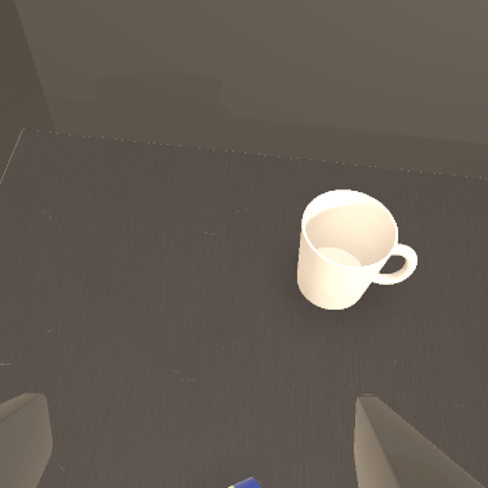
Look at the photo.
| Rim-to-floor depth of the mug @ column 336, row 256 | 7.8 cm |
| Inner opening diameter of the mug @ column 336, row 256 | 7.8 cm |
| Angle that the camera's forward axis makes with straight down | 34 deg |
